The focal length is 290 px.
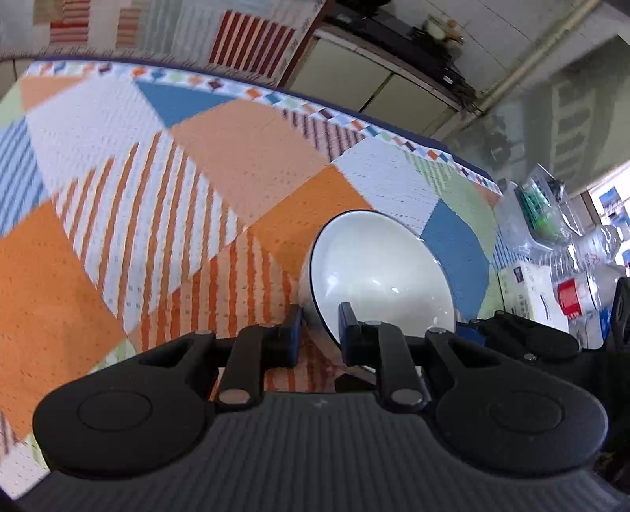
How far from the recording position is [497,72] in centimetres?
93.6

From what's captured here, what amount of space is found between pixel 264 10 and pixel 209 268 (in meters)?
0.925

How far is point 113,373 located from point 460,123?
1270mm

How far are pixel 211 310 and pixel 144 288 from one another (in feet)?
0.160

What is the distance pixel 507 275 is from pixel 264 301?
325 millimetres

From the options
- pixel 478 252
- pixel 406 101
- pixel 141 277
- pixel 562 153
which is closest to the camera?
pixel 141 277

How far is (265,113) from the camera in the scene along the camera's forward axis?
0.940 ft

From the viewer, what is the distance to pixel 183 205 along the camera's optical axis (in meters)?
0.205

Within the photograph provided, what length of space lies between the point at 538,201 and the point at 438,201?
181mm

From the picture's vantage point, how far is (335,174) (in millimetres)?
293

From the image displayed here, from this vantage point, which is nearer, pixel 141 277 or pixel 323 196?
pixel 141 277

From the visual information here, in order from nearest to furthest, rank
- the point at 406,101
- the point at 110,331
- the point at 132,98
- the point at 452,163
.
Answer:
the point at 110,331
the point at 132,98
the point at 452,163
the point at 406,101

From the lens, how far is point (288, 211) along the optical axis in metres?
0.247

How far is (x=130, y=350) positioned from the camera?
147mm

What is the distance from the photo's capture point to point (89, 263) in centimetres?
15.4

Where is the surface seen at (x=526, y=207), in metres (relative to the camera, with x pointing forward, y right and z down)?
(0.372, 0.324, -0.055)

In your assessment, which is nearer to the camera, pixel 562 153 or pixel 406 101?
pixel 562 153

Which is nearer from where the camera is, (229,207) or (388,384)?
(388,384)

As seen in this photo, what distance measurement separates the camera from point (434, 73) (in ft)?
3.315

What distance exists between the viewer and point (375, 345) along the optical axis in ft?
0.307

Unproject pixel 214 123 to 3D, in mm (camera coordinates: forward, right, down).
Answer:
(251, -99, -113)

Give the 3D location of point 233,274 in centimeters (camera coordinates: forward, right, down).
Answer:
(20.3, -6.0, 2.2)

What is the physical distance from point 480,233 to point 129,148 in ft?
1.444
